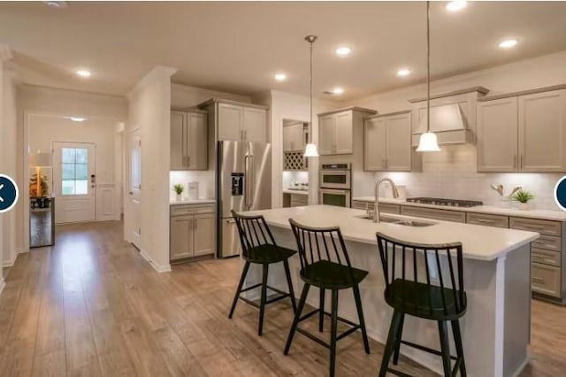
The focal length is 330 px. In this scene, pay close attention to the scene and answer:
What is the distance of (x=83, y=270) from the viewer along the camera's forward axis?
14.7 feet

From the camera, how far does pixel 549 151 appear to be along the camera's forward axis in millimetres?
3637

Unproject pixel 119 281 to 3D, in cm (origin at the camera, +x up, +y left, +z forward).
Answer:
(-114, 199, 402)

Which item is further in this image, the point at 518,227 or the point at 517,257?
the point at 518,227

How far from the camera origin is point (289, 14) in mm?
2859

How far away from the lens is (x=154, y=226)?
182 inches

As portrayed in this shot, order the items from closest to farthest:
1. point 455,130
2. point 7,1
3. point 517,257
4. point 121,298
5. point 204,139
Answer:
point 517,257, point 7,1, point 121,298, point 455,130, point 204,139

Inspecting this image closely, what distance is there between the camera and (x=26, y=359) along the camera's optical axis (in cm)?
236

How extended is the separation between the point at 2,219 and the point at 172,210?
6.35 ft

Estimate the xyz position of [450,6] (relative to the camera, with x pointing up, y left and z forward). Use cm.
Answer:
(150, -138, 271)

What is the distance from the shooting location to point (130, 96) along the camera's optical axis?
5680 millimetres

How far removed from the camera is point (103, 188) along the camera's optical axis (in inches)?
342

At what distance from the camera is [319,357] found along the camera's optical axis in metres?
2.40

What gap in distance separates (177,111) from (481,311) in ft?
14.6

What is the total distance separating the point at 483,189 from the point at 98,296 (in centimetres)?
493

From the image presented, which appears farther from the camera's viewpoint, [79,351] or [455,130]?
[455,130]

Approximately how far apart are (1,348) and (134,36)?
2934mm

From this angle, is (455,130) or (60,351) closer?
(60,351)

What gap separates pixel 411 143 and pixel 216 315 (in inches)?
145

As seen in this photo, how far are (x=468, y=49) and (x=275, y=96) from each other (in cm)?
290

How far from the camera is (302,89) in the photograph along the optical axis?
18.1ft

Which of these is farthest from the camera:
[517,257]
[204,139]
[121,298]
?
[204,139]

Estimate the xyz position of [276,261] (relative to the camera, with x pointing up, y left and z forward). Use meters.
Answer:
(-0.62, 0.06, 2.81)
